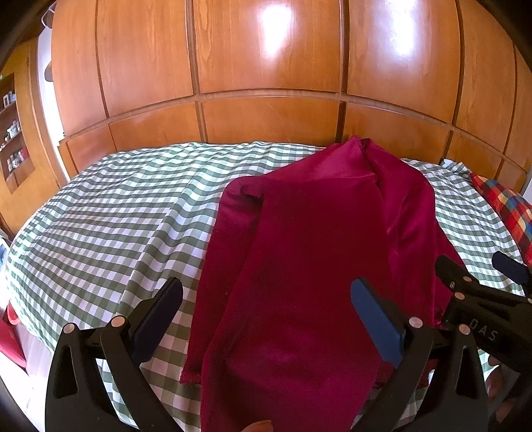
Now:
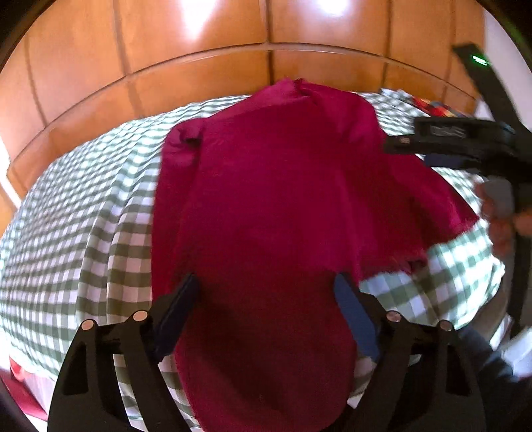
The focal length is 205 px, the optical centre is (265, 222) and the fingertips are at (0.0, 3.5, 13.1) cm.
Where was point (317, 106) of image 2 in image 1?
[378, 187]
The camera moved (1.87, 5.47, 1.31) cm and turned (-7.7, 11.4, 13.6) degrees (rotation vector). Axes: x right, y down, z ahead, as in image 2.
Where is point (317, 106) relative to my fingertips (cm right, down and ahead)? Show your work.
Match in image 1: (378, 187)
Lens distortion: too large to triangulate
Depth: about 26.0 cm
Right of the camera: about 7.7 cm
Down from the camera: about -17.0 cm
From the fingertips = (right, down, depth) - fingertips = (7.7, -17.0, 26.0) - (0.0, 3.5, 13.1) = (7.7, -20.5, 12.9) cm
Between the fingers? no
